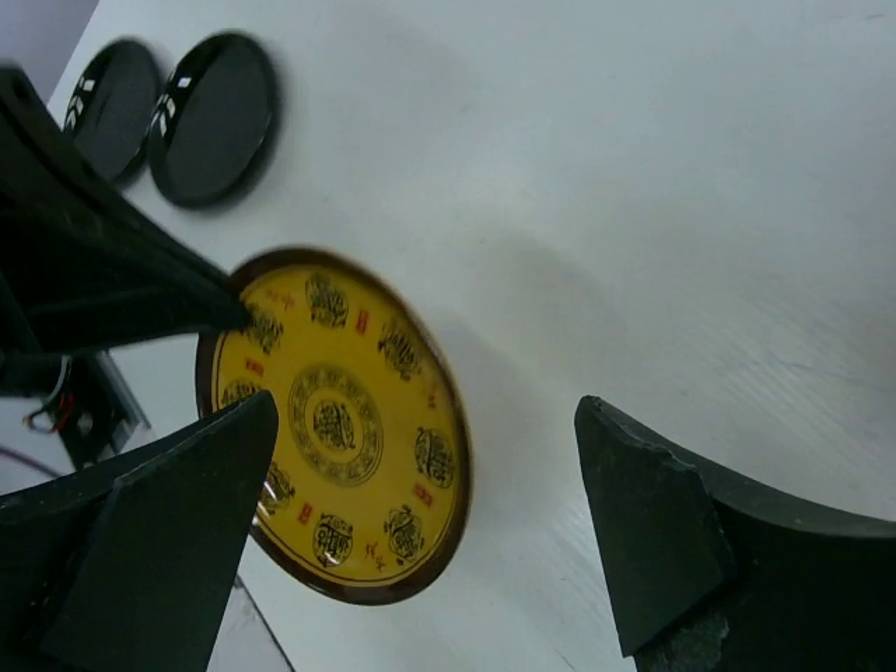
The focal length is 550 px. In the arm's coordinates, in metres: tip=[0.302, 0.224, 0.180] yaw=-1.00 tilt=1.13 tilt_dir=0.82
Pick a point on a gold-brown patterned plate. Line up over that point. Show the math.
Gold-brown patterned plate: pixel (366, 496)
Spot straight below the gripper: (580, 424)
Offset right in the picture ≈ -0.070 m
Offset up in the picture ≈ -0.033 m
Picture right, in the arm's axes = (cos(yaw), sin(yaw)) = (cos(-1.00), sin(-1.00)) = (0.540, -0.841)
Picture up, in the arm's axes = (-sin(yaw), cos(yaw)) = (0.841, 0.540)
Move = offset right · picture right + offset up · picture up = -0.070 · (0.540, -0.841) + (-0.033) · (0.841, 0.540) = (-0.066, 0.041) m
Goal = tip + move = (0.302, 0.224) + (-0.066, 0.041) = (0.236, 0.265) m
Length of the move = √((-0.066)² + 0.041²) = 0.078 m
Lined up before the move (within 0.02 m)? 0.078 ≥ 0.02, so no
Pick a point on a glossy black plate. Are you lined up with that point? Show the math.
Glossy black plate: pixel (216, 112)
Spot straight below the gripper: (580, 424)
Offset right in the picture ≈ -0.293 m
Offset up in the picture ≈ 0.262 m
Picture right, in the arm's axes = (cos(yaw), sin(yaw)) = (cos(-1.00), sin(-1.00)) = (0.540, -0.841)
Picture up, in the arm's axes = (-sin(yaw), cos(yaw)) = (0.841, 0.540)
Move = offset right · picture right + offset up · picture up = -0.293 · (0.540, -0.841) + 0.262 · (0.841, 0.540) = (0.062, 0.388) m
Goal = tip + move = (0.302, 0.224) + (0.062, 0.388) = (0.364, 0.612) m
Length of the move = √(0.062² + 0.388²) = 0.393 m
Lined up (within 0.02 m)? 0.393 ≥ 0.02, so no
